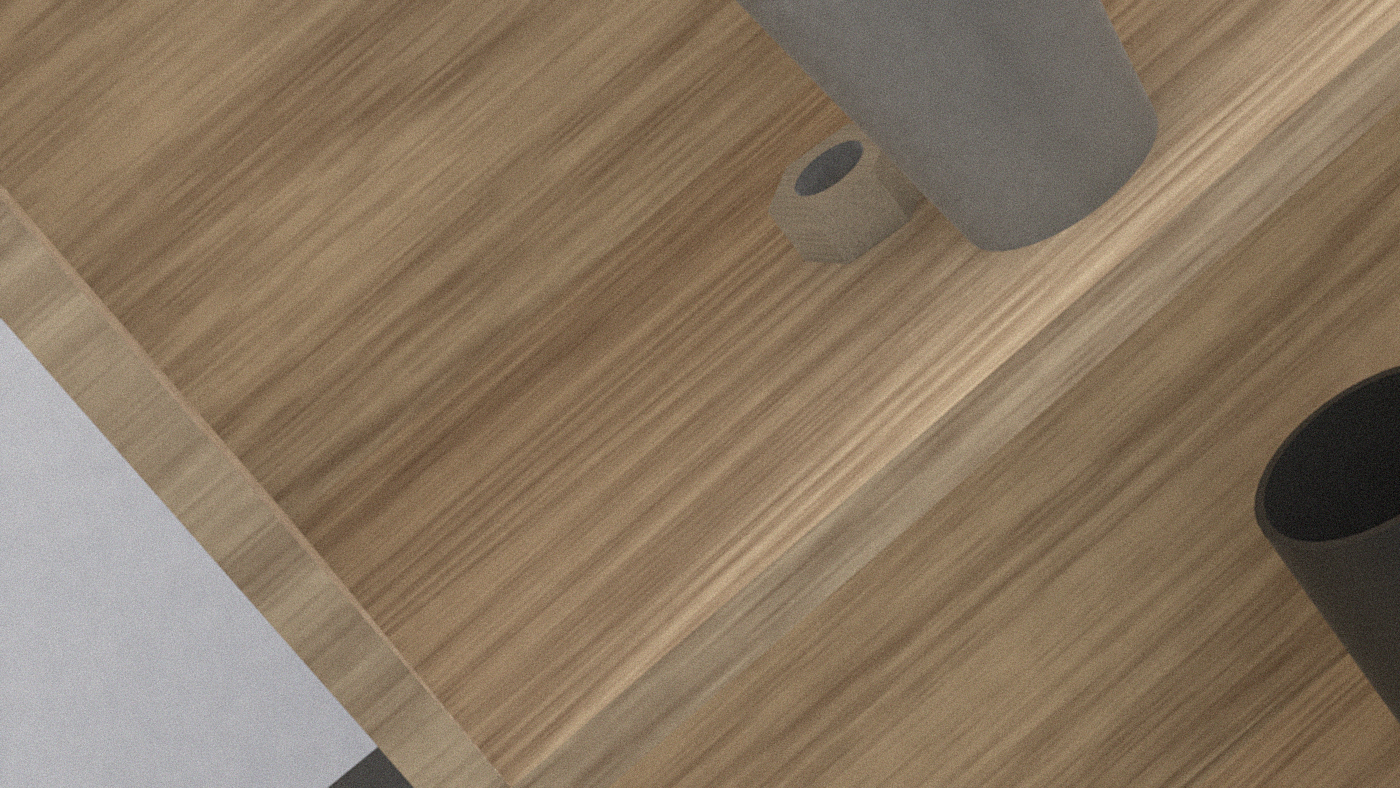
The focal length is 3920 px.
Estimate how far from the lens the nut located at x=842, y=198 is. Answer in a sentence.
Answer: Its depth is about 94.9 centimeters.
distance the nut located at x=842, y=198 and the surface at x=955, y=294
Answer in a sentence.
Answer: It comes to 5.1 centimeters.
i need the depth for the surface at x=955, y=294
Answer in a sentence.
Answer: I'd estimate 91.2 centimeters.
